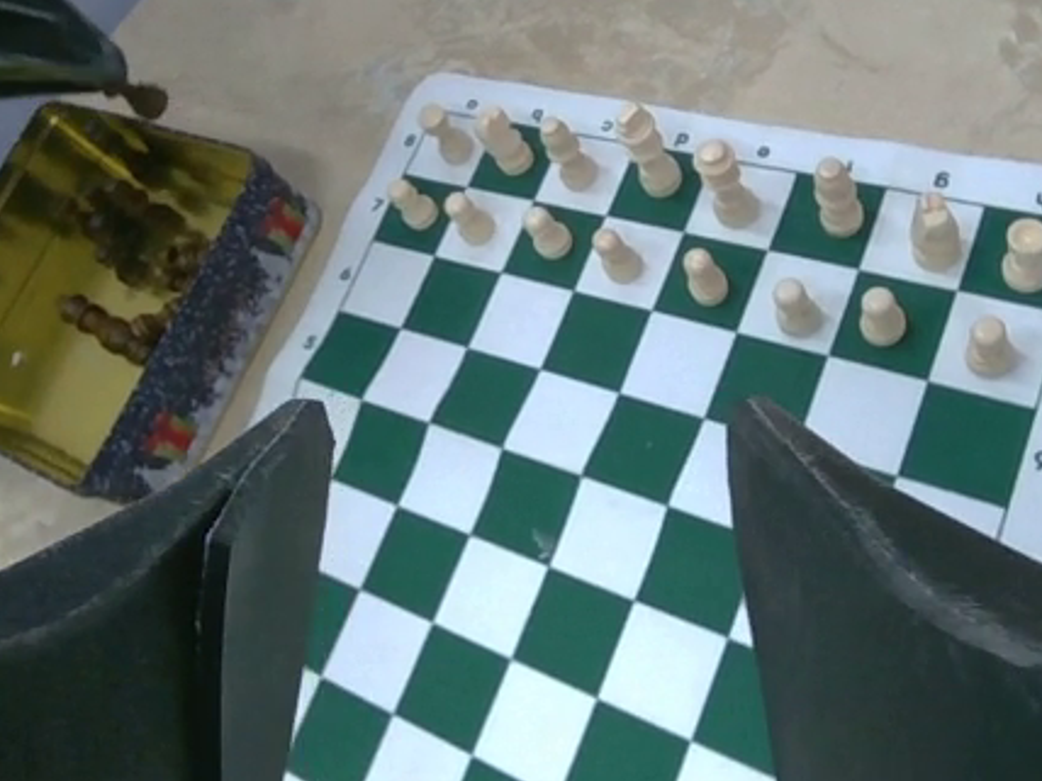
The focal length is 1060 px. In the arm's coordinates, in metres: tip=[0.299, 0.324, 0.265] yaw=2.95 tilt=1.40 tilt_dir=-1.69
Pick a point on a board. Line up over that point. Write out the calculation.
Board: pixel (529, 706)
Going straight down, the gripper lands at: (818, 680)
Offset right in the image ≈ -0.104 m
Offset up in the image ≈ -0.003 m
Image right, in the arm's axes = (cos(yaw), sin(yaw)) = (cos(2.95), sin(2.95)) = (-0.982, 0.190)
Image up, in the arm's axes = (-sin(yaw), cos(yaw)) = (-0.190, -0.982)
Move = offset right * image right + offset up * image up = -0.104 * (-0.982, 0.190) + (-0.003) * (-0.190, -0.982) = (0.103, -0.017) m
Target = tip + move = (0.299, 0.324) + (0.103, -0.017) = (0.402, 0.307) m
Distance to move = sqrt(0.103^2 + (-0.017)^2) = 0.104 m
Lined up before the move (within 0.02 m)? 0.104 >= 0.02, so no
